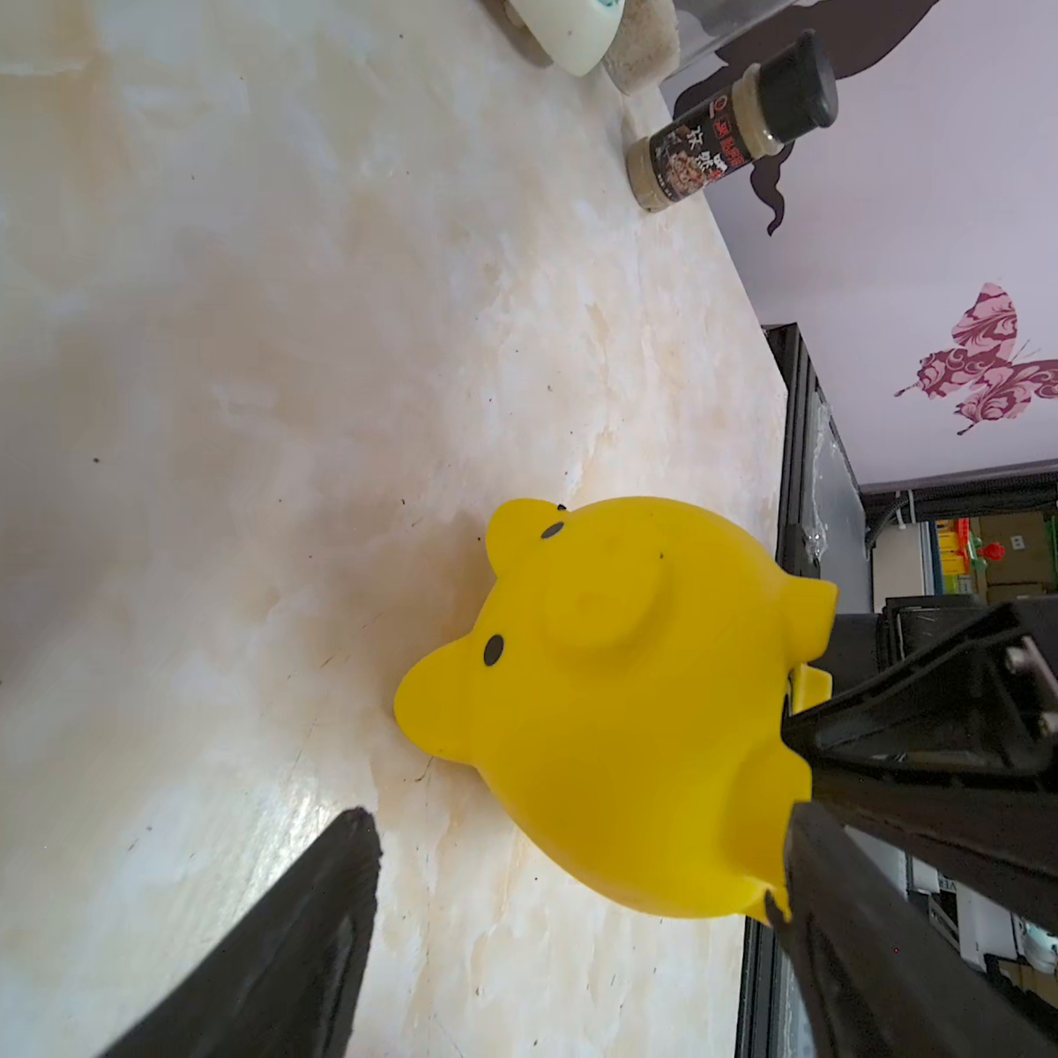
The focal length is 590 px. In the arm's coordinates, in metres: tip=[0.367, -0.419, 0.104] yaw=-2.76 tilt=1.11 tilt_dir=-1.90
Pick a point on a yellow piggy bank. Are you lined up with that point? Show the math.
Yellow piggy bank: pixel (607, 696)
Spot straight below the gripper: (292, 791)
Offset right in the image: about 0.037 m
Offset up in the image: about 0.021 m
Image right, in the arm's axes = (cos(yaw), sin(yaw)) = (cos(-2.76), sin(-2.76)) = (-0.928, -0.372)
Image up, in the arm's axes = (-sin(yaw), cos(yaw)) = (0.372, -0.928)
Move = offset right * image right + offset up * image up = 0.037 * (-0.928, -0.372) + 0.021 * (0.372, -0.928) = (-0.027, -0.033) m
New position = tip + move = (0.367, -0.419) + (-0.027, -0.033) = (0.340, -0.452) m
Length of the move = sqrt((-0.027)^2 + (-0.033)^2) = 0.043 m
Lined up (within 0.02 m)? 0.043 >= 0.02, so no
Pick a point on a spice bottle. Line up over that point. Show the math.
Spice bottle: pixel (741, 126)
Spot straight below the gripper: (292, 791)
Offset right in the image: about 0.163 m
Offset up in the image: about 0.283 m
Image right, in the arm's axes = (cos(yaw), sin(yaw)) = (cos(-2.76), sin(-2.76)) = (-0.928, -0.372)
Image up, in the arm's axes = (-sin(yaw), cos(yaw)) = (0.372, -0.928)
Move = offset right * image right + offset up * image up = 0.163 * (-0.928, -0.372) + 0.283 * (0.372, -0.928) = (-0.046, -0.323) m
New position = tip + move = (0.367, -0.419) + (-0.046, -0.323) = (0.321, -0.742) m
Length of the move = sqrt((-0.046)^2 + (-0.323)^2) = 0.326 m
Lined up already (within 0.02 m)? 0.326 >= 0.02, so no
